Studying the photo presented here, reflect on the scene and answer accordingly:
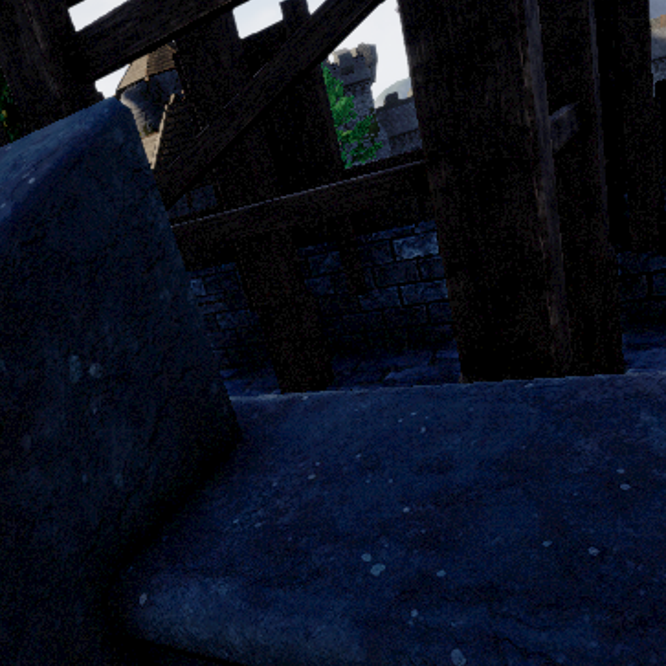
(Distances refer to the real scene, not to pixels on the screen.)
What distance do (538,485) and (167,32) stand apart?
238cm

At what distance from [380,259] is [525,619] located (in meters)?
4.17

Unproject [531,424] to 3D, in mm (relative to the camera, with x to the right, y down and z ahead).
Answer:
(464, 228, 1466)

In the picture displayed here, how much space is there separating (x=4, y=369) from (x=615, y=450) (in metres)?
1.25

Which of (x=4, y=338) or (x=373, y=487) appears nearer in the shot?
(x=4, y=338)

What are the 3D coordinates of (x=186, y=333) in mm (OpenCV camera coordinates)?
(-403, 4, 1566)

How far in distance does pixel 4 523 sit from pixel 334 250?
13.9 ft

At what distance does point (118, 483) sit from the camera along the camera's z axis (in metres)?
1.27

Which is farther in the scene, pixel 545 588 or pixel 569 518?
pixel 569 518

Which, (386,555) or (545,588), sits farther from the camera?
(386,555)

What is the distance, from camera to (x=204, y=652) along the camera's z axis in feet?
3.61

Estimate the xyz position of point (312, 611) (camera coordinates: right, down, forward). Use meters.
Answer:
(-0.04, 0.51, 1.02)

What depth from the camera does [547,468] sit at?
128 cm

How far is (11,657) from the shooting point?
3.20 feet

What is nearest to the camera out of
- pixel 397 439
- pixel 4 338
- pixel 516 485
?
pixel 4 338

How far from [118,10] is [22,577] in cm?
252

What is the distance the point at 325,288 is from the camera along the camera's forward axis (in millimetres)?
5233

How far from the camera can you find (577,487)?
3.95ft

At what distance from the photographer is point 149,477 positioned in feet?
4.49

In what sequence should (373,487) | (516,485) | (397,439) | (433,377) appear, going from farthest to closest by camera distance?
(433,377) → (397,439) → (373,487) → (516,485)

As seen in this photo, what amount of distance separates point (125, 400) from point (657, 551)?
3.56 ft

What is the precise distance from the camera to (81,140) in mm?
1349

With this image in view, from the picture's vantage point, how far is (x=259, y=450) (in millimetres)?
1659
